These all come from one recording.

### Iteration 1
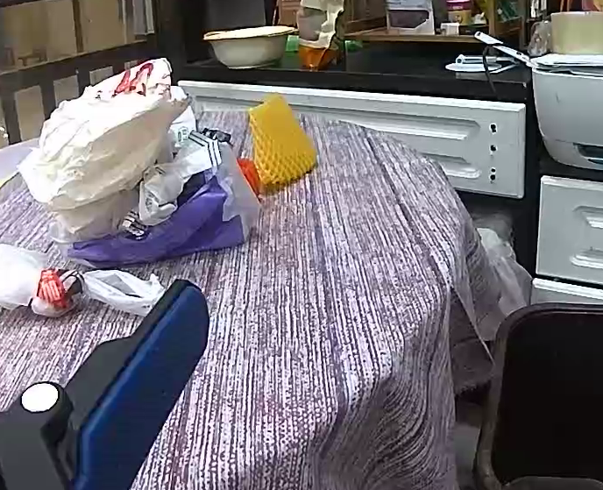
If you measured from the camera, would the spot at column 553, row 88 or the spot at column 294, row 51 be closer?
spot at column 553, row 88

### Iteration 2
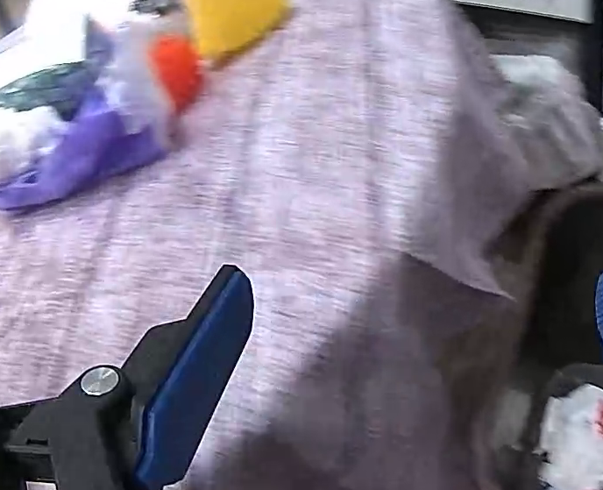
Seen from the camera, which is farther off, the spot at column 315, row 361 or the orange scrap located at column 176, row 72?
orange scrap located at column 176, row 72
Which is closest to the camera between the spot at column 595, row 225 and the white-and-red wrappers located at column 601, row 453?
spot at column 595, row 225

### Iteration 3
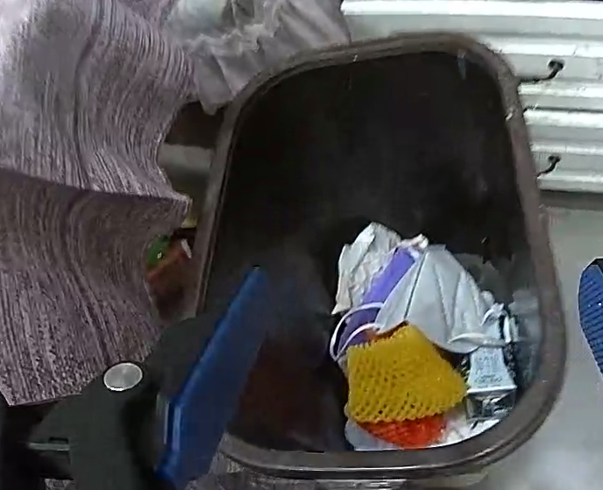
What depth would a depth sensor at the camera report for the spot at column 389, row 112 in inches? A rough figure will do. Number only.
17
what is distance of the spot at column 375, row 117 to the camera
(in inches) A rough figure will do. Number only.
17
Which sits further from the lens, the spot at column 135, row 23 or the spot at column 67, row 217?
spot at column 135, row 23
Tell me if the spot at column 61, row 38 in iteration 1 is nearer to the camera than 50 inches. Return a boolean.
false
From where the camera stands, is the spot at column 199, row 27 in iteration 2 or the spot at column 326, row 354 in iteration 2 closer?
spot at column 326, row 354 in iteration 2
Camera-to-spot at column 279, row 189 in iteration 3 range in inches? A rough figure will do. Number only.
18
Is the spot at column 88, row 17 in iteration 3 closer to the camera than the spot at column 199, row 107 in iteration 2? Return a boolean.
true
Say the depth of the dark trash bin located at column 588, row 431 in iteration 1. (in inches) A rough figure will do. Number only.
24
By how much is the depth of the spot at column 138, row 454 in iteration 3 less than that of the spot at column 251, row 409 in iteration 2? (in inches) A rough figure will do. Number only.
5
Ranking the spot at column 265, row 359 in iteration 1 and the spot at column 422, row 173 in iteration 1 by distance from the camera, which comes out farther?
spot at column 422, row 173 in iteration 1
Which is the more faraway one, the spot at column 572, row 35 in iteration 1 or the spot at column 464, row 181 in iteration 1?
spot at column 464, row 181 in iteration 1
